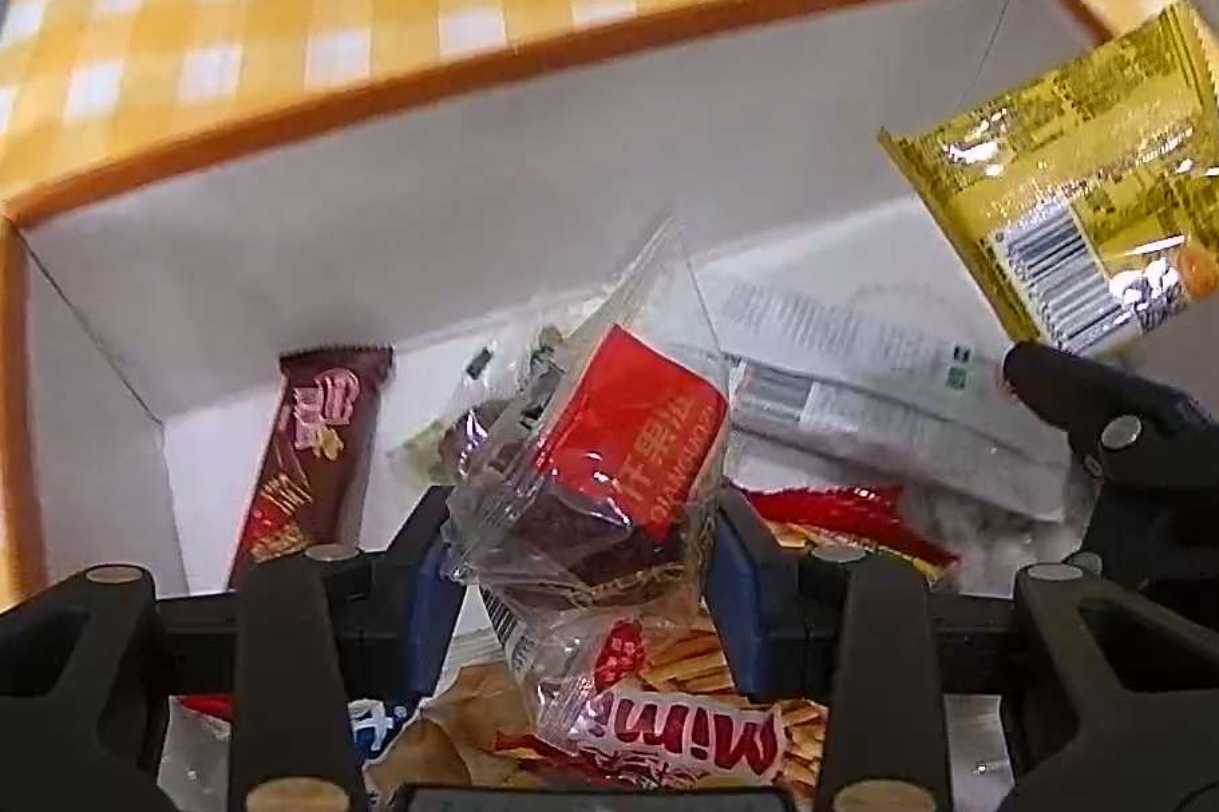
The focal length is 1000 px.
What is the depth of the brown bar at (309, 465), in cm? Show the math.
Physical span ~ 3.1 cm
Opposite edges: (262, 454), (365, 479)
Span in pixels = sqrt((365 - 262)**2 + (479 - 454)**2) = 106 px
Depth = focal length * physical span / span in pixels = 1000 * 3.1 / 106 = 29.2 cm
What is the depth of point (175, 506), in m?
0.282
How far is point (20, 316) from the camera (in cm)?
20.4
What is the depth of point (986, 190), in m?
0.184
